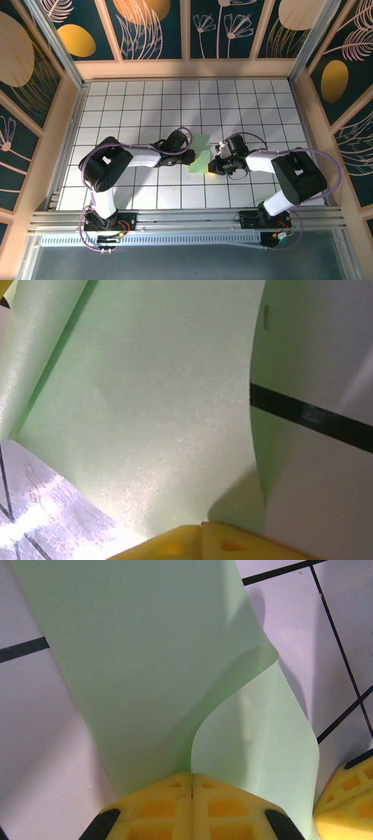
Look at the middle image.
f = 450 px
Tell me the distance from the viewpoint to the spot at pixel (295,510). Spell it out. Eight centimetres.
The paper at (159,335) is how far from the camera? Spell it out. Nine centimetres.
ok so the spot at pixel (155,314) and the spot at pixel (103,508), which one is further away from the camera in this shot The spot at pixel (103,508).
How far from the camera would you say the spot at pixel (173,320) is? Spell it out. Eight centimetres.
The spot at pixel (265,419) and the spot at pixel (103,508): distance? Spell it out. Seven centimetres.
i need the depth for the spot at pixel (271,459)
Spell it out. Eight centimetres.
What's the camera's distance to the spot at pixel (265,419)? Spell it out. Seven centimetres.
